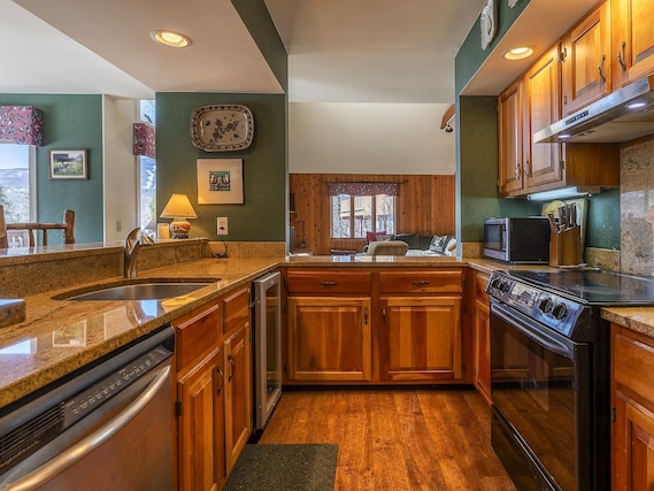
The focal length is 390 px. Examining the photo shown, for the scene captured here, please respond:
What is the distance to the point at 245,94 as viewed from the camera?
2.96 metres

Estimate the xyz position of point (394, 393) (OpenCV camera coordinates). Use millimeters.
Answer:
(440, 958, 2529)

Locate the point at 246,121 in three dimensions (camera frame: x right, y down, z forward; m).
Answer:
(-0.59, -0.91, 2.92)

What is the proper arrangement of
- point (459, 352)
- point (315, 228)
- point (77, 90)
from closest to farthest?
point (459, 352)
point (77, 90)
point (315, 228)

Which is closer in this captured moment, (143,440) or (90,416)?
(90,416)

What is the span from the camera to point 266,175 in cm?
297

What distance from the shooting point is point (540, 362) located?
4.48 feet

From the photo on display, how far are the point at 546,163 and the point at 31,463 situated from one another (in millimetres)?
2418

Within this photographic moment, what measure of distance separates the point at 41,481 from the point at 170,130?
276 centimetres

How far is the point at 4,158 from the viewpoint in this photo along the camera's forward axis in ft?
12.8

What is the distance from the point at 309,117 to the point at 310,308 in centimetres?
500

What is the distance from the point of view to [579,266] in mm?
2154

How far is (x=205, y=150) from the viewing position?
293 cm

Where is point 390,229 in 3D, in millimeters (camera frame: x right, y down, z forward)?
(1410, -358, 8700)

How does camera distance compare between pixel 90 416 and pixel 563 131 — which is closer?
pixel 90 416

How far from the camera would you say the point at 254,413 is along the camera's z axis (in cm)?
201

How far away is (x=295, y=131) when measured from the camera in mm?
7063

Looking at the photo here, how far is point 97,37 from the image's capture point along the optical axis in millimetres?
2088

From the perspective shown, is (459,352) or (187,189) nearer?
(459,352)

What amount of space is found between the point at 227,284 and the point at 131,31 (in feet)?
4.76

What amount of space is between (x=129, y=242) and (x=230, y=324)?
0.61 metres

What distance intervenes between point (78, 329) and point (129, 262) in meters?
0.95

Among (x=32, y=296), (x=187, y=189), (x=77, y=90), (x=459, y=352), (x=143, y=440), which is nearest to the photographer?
(x=143, y=440)
